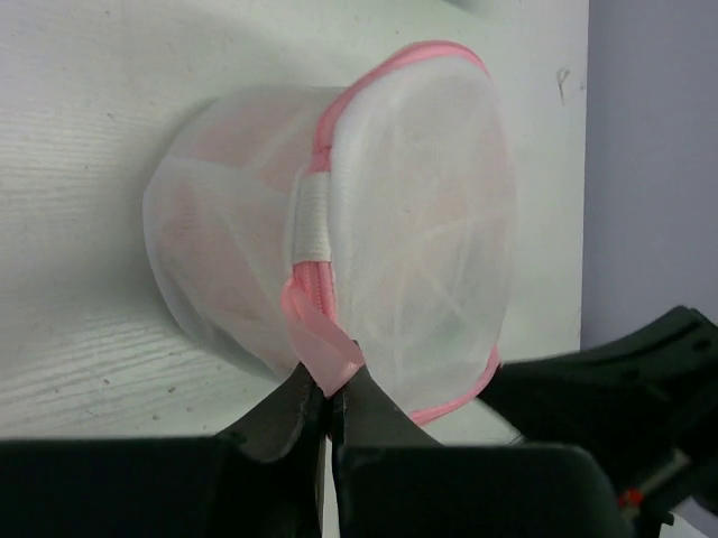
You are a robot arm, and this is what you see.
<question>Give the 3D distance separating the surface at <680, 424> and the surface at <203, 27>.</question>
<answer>Approximately 304 mm.</answer>
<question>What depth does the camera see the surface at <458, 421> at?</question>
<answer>Approximately 437 mm.</answer>
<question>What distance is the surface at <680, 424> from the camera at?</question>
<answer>Approximately 192 mm.</answer>
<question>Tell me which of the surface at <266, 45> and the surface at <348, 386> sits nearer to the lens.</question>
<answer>The surface at <348, 386>.</answer>
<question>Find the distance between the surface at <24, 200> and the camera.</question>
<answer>Approximately 183 mm.</answer>
